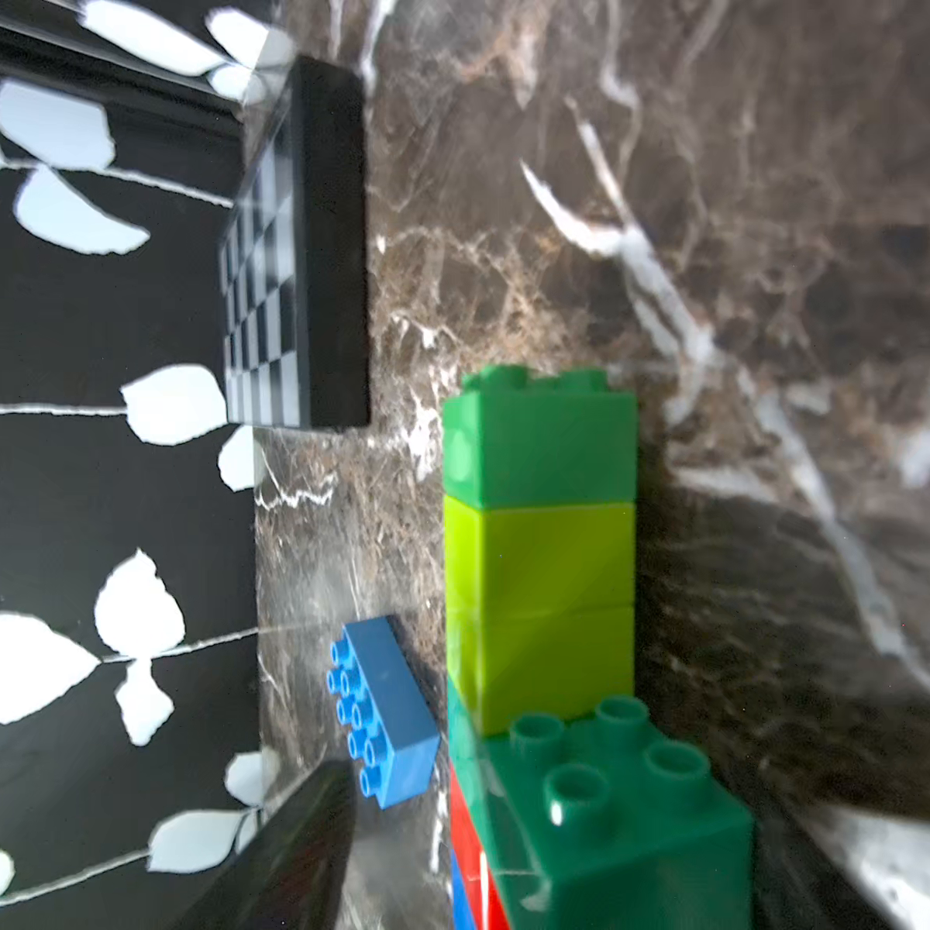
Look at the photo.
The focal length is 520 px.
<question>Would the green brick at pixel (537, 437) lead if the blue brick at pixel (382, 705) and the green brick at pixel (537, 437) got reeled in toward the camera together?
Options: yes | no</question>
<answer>yes</answer>
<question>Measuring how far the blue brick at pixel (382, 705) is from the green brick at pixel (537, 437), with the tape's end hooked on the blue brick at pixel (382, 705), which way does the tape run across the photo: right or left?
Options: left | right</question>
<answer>right</answer>
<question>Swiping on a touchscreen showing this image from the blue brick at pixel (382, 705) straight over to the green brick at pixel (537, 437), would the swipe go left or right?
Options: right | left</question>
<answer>right</answer>
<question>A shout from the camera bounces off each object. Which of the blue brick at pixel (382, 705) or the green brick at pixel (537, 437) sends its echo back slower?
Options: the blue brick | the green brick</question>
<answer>the blue brick</answer>
